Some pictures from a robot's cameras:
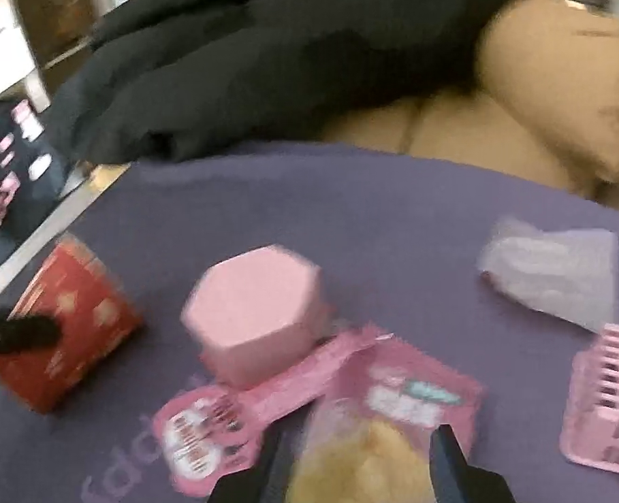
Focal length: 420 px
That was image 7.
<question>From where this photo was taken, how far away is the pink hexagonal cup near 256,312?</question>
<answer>Roughly 18.0cm.</answer>
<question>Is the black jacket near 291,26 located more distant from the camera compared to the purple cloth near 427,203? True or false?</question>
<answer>true</answer>
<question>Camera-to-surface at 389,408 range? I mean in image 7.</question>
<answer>That's 14.4cm.</answer>
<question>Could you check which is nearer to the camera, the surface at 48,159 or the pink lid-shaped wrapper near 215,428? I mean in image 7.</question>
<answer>The pink lid-shaped wrapper near 215,428 is closer.</answer>
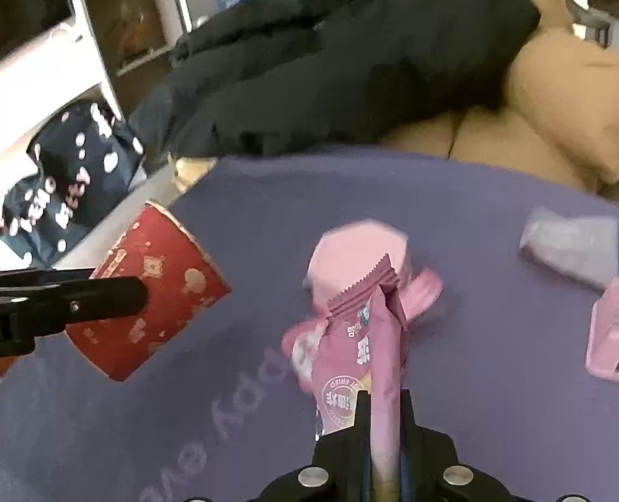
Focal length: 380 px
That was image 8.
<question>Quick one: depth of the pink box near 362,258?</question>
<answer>22.7cm from the camera.</answer>
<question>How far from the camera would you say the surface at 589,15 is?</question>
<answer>Depth: 177.4cm.</answer>
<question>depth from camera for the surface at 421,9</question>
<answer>The surface at 421,9 sits about 46.7cm away.</answer>
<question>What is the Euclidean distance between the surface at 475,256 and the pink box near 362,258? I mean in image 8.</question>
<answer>Roughly 8.7cm in a straight line.</answer>
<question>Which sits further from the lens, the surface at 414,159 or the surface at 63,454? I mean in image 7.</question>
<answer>The surface at 414,159 is further.</answer>
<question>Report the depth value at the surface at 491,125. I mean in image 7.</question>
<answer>It's about 38.5cm away.</answer>
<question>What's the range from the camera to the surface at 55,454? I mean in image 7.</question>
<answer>I'd estimate 18.1cm.</answer>
